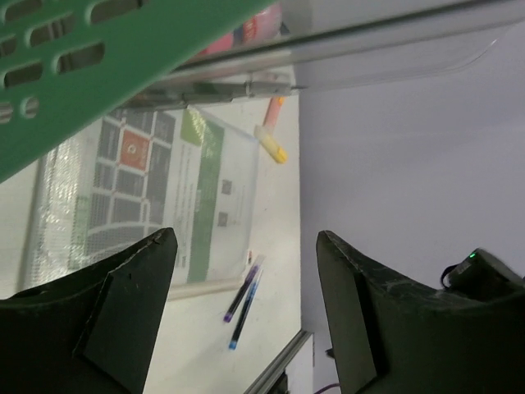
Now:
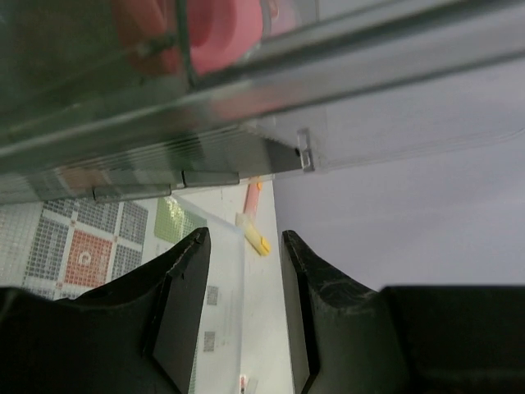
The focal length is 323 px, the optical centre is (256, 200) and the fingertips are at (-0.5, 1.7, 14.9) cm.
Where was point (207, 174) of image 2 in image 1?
[209, 95]
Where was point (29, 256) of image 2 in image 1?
[98, 144]
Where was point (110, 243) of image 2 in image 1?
[148, 141]
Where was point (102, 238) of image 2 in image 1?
[143, 137]
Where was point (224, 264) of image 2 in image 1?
[238, 164]
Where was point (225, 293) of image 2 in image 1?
[238, 187]
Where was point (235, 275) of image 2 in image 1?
[249, 174]
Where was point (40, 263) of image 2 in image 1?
[105, 149]
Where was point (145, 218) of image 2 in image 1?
[173, 124]
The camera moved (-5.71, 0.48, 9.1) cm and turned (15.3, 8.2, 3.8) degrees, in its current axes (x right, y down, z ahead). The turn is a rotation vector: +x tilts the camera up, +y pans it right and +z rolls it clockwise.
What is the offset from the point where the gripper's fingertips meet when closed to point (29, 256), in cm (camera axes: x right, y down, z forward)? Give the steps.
Match in image 1: (98, 144)
Lens distortion: small
Corrected for the turn = (98, 144) rotated by (-15.3, -8.2, -3.8) degrees = (36, 243)
Shift in y = 243 - 256 = -13 px
Pixels from centre = 243 - 200 = 43 px
Depth = (focal length * move down - pixels from centre * move ahead) / shift = (323 * 0.48 - 43 * 9.1) / (-13) = (155.04 - 391.3) / (-13) = -236.26 / (-13) = 18.2 cm
Right of the camera ~ -13.0 cm
Down from the camera ~ 3.2 cm
From the fingertips = (right, down, depth) - fingertips = (-13.0, 3.2, 18.2) - (-0.5, 1.7, 14.9) = (-12.5, 1.5, 3.3) cm
Would closing now pinch that exact spot? no
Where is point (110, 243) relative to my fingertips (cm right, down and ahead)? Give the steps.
Match in image 1: (148, 141)
Lens distortion: small
Corrected for the turn = (148, 141) rotated by (-15.3, -8.2, -3.8) degrees = (94, 236)
Shift in x = 94 - 110 = -16 px
Pixels from centre = 94 - 256 = -162 px
Depth = (focal length * move right - pixels from centre * move ahead) / shift = (323 * (-5.71) - (-162) * 9.1) / (-16) = (-1844.33 - (-1474.2)) / (-16) = -370.13 / (-16) = 23.1 cm
Right of the camera = (x - centre x) * depth / focal length = (110 - 256) * 23.1 / 323 = -10.4 cm
Down from the camera = (y - centre y) * depth / focal length = (243 - 200) * 23.1 / 323 = 3.1 cm
From the fingertips = (right, down, depth) - fingertips = (-10.4, 3.1, 23.1) - (-0.5, 1.7, 14.9) = (-9.9, 1.4, 8.2) cm
Would closing now pinch that exact spot? no
